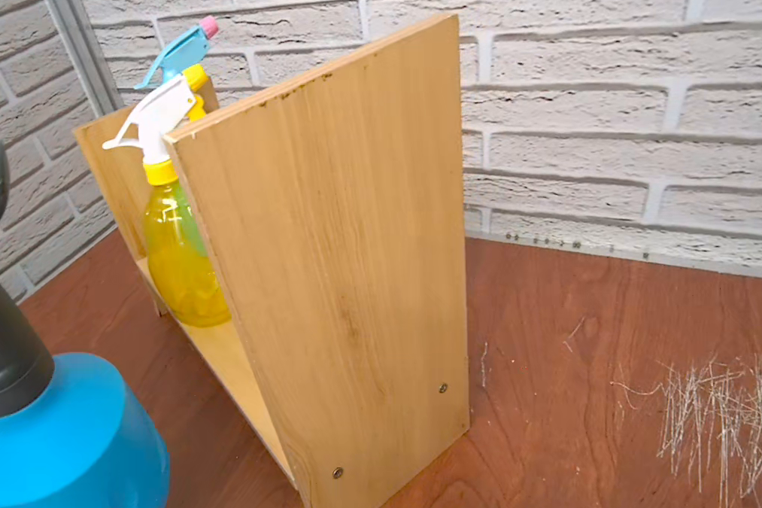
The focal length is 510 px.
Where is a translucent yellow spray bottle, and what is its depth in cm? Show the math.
Location: (181, 269)
Opposite edges: (153, 92), (174, 315)
Span in pixels = √((174 − 153)² + (315 − 92)²) = 224 px
Actual span ≈ 18.1 cm
Distance from the camera = focal length × actual span ÷ span in pixels = 510 × 18.1 ÷ 224 = 41.2 cm
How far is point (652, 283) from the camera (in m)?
0.505
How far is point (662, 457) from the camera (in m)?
0.375
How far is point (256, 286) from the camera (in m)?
0.236
